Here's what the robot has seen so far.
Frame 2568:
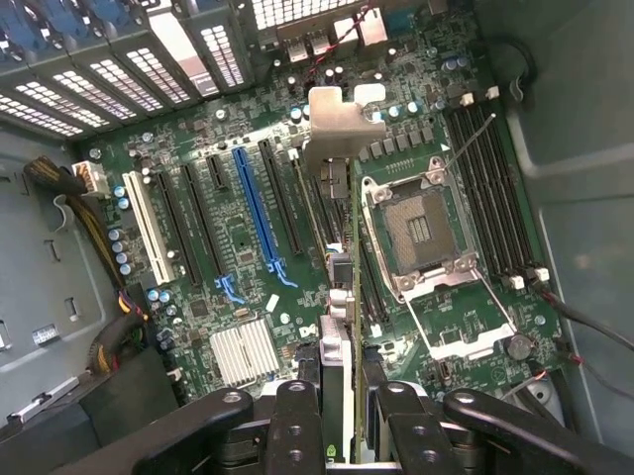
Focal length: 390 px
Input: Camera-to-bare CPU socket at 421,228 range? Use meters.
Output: 0.304 m
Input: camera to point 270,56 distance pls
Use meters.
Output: 0.285 m
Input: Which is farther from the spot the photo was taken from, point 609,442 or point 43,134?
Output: point 609,442
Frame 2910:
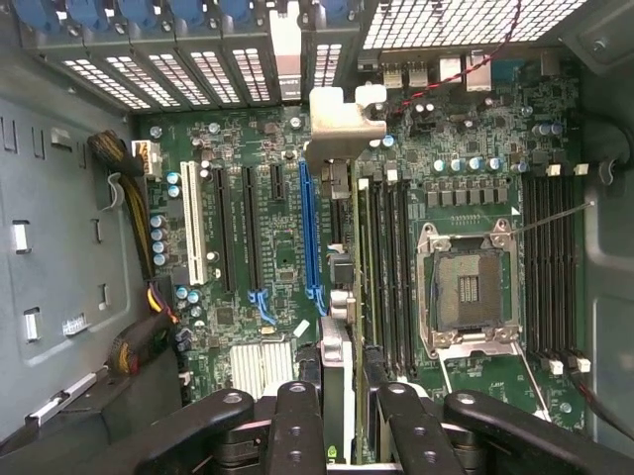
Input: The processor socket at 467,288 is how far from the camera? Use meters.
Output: 0.289 m
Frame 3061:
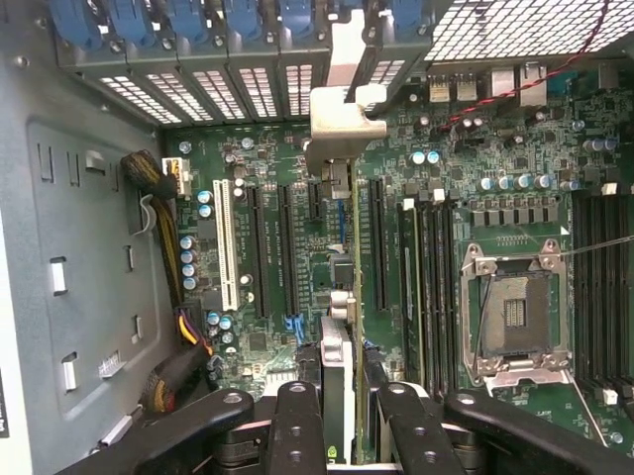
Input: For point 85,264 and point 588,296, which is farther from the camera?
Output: point 588,296
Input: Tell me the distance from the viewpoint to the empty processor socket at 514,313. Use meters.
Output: 0.273 m
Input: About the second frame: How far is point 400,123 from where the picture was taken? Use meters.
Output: 0.282 m
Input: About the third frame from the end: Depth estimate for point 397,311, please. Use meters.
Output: 0.307 m
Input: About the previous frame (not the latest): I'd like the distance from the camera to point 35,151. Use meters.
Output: 0.176 m
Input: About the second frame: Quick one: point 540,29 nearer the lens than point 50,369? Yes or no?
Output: no
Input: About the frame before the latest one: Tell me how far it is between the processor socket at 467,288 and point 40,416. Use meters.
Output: 0.264 m
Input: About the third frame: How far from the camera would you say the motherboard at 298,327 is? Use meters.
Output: 0.258 m
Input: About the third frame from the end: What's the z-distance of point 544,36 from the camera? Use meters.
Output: 0.246 m
